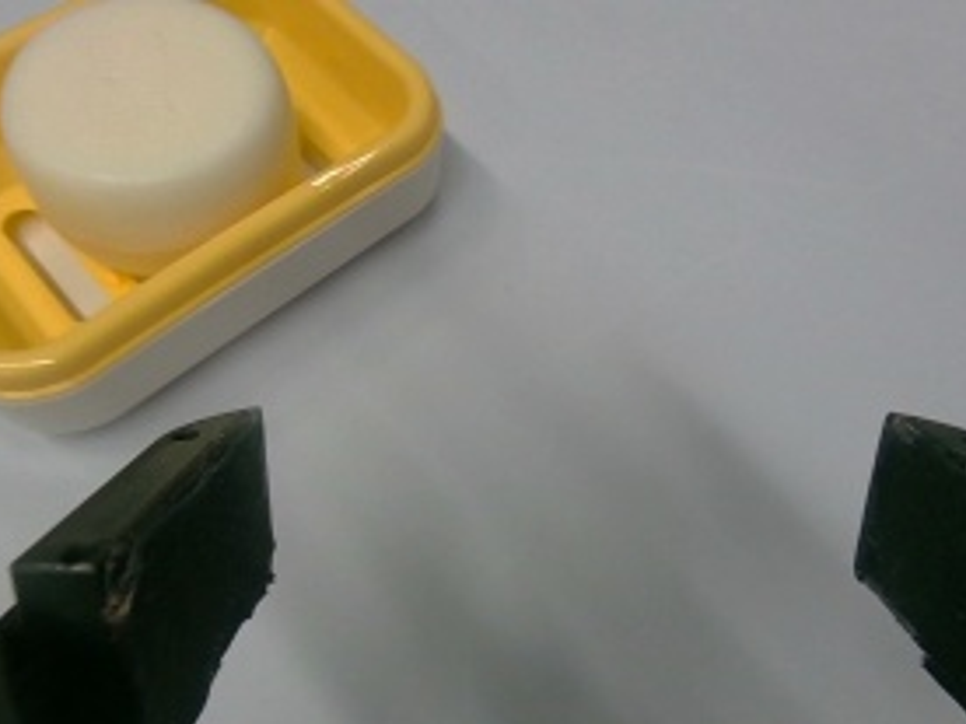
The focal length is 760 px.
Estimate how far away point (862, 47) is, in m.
0.261
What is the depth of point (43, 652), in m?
0.064
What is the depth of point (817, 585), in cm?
18.4
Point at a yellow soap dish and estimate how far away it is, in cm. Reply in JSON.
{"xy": [64, 348], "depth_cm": 15.6}
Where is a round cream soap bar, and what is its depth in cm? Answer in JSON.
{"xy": [148, 113], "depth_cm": 16.7}
